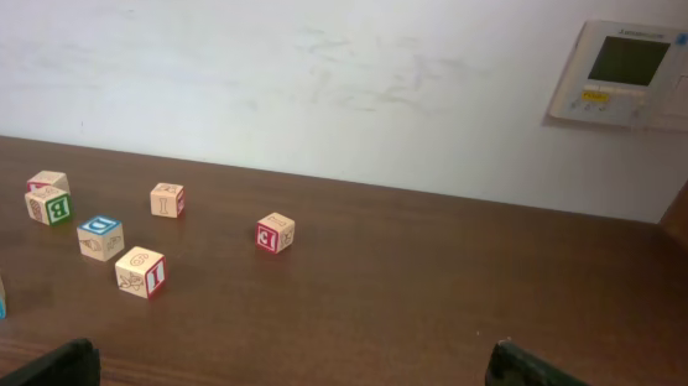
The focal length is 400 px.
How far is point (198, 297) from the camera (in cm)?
36.2
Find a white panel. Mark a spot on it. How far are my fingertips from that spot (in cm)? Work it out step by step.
Where the fingertips would meet: pixel (290, 361), depth: about 9.5 cm
White panel: pixel (623, 74), depth: about 52.0 cm
Forward = object depth - fingertip depth = 52.0 - 9.5 = 42.5 cm
Right of the fingertips: about 43.5 cm
Down from the fingertips: about -21.7 cm
Total distance = sqrt(forward^2 + right^2 + down^2) = sqrt(42.5^2 + 43.5^2 + (-21.7)^2) = 64.6 cm
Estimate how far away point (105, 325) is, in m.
0.321
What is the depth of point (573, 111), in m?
0.551
